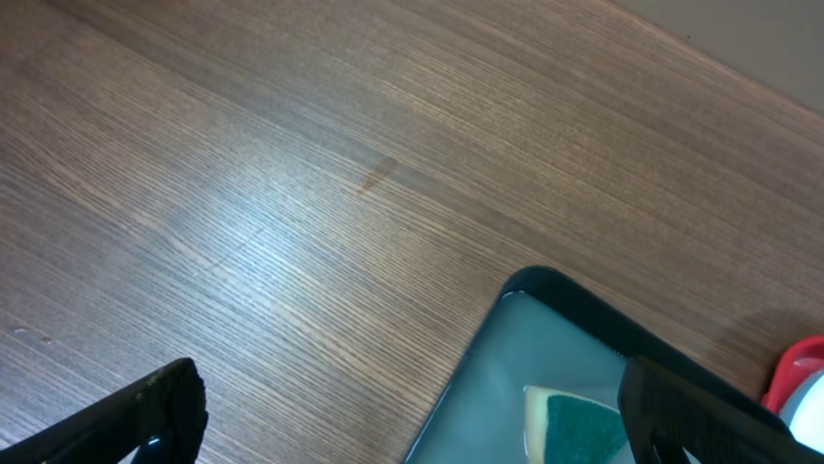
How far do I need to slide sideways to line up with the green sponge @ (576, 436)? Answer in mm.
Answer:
89 millimetres right.
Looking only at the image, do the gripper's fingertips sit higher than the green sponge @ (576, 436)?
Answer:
Yes.
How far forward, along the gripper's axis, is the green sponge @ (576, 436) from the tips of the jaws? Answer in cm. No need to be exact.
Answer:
8 centimetres from the fingertips.
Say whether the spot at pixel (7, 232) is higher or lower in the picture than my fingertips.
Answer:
In the picture, the spot at pixel (7, 232) appears higher than the fingertips.
